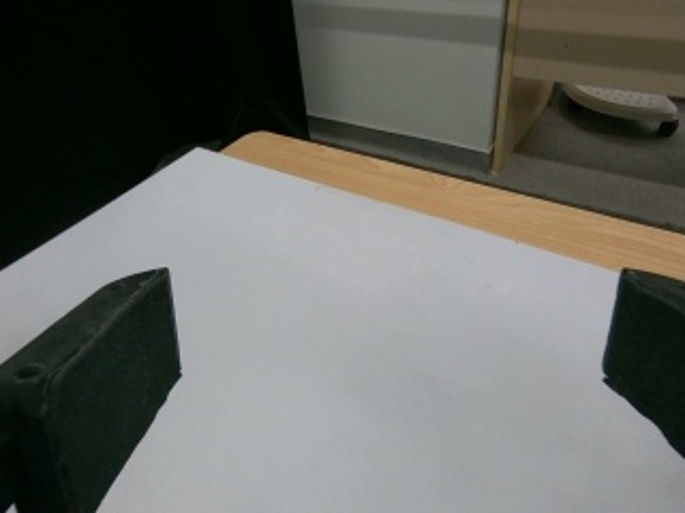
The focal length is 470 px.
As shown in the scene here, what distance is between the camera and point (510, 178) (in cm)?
152.2

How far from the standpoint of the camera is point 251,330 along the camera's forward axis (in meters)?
0.353

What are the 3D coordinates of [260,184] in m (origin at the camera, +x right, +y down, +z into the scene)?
(-0.089, -0.078, 0.506)

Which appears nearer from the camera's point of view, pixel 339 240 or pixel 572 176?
pixel 339 240

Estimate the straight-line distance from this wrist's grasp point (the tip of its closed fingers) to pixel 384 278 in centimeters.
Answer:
26.6

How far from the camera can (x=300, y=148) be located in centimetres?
59.6

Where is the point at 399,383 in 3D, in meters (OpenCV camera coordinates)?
(0.037, 0.083, 0.303)

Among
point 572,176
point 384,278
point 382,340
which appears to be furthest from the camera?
point 572,176

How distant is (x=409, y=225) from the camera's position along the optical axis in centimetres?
42.4

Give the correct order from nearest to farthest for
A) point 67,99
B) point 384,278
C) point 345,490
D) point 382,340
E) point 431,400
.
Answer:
point 345,490, point 431,400, point 382,340, point 384,278, point 67,99

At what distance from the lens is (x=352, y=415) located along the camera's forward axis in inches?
11.46

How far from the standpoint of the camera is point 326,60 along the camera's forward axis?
1.637 metres

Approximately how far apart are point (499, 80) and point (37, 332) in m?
1.337

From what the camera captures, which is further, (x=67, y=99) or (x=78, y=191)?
(x=78, y=191)

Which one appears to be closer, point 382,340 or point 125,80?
point 382,340

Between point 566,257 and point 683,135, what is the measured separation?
1.626 m

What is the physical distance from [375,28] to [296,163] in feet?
3.534

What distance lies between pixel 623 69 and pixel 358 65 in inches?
31.32

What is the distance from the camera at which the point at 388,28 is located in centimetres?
142.5

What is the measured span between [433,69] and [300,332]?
1296 millimetres

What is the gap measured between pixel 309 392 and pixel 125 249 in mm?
253

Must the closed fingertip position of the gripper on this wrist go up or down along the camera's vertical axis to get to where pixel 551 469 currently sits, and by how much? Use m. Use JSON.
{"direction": "down", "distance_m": 0.111}

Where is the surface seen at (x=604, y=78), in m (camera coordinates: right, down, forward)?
(0.688, -0.469, 1.201)

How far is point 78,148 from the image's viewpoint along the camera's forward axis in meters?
1.172

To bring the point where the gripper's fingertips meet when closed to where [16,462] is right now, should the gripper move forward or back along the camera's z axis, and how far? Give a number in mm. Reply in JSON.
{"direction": "back", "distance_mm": 53}

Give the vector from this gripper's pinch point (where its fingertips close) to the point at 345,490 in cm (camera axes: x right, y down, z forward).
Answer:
(-0.8, 12.4, 14.5)

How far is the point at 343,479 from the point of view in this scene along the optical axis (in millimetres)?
262
